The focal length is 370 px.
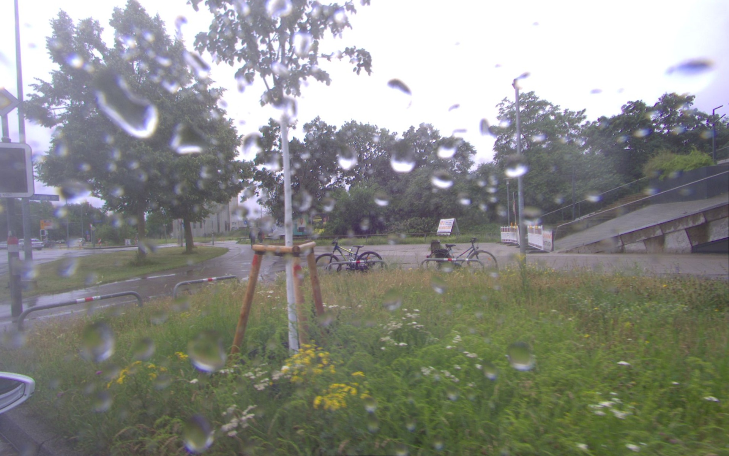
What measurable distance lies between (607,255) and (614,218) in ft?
5.15

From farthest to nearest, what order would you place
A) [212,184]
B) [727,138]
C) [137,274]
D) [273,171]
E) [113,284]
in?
[273,171] → [727,138] → [212,184] → [137,274] → [113,284]

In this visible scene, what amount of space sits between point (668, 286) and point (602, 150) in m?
35.9

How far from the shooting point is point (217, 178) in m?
26.2

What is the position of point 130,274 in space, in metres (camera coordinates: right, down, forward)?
(-8.13, 1.34, 12.94)

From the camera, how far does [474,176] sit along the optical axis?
43.0 meters

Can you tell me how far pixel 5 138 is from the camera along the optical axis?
23.1 ft

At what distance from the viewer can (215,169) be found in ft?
83.3

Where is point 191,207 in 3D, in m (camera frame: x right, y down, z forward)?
(-13.28, -2.04, 28.57)

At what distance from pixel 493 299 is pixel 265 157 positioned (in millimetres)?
47311

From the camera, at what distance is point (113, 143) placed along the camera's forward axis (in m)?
16.4

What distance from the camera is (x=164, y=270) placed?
14700 mm

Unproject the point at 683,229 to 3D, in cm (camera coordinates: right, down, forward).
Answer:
(1091, -19, 1276)

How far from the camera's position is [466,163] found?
43404 mm

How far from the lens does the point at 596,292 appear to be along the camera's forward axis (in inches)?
202

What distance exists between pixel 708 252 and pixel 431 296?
12.0 metres

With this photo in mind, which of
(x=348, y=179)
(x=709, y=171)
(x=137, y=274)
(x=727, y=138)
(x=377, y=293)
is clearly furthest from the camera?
(x=348, y=179)

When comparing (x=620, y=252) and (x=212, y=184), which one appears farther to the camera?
(x=212, y=184)

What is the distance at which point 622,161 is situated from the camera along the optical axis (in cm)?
3590

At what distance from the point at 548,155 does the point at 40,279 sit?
4053 cm

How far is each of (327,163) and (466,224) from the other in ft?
66.6

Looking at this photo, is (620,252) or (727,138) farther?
(727,138)
